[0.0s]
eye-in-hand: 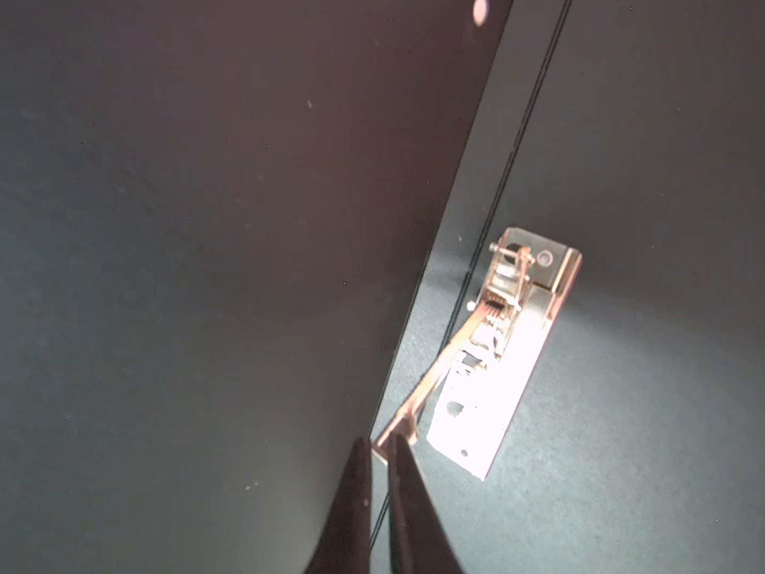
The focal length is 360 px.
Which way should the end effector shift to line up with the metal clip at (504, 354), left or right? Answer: Right.
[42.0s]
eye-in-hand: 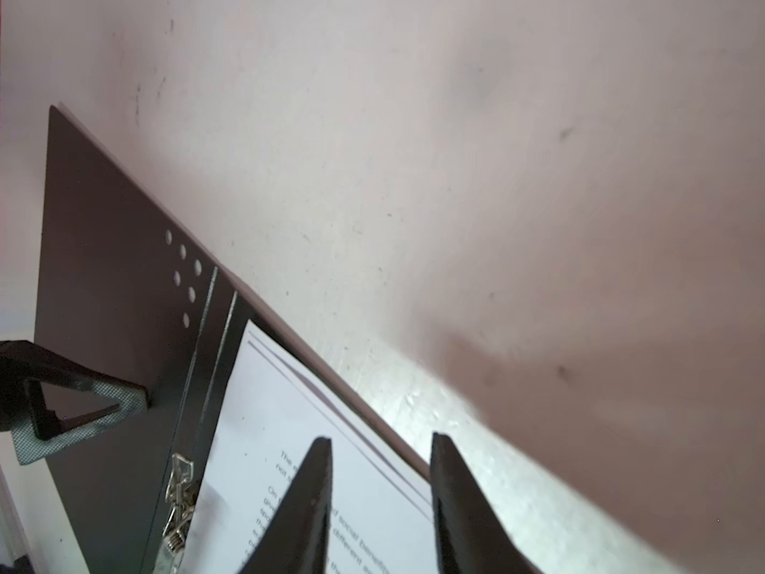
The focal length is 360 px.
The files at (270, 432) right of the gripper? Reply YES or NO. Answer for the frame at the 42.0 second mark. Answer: NO.
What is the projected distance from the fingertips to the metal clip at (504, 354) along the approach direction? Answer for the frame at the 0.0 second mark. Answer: About 51 millimeters.
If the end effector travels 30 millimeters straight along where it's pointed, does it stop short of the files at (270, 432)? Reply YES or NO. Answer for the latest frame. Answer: YES.
